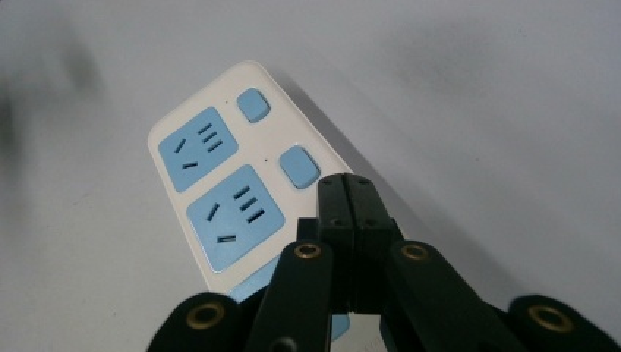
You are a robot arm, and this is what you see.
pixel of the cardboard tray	Not found.
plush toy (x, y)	No plush toy in this image.
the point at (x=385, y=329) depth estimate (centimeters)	6.9
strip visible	Yes.
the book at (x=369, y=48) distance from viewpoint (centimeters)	Can't see any book.
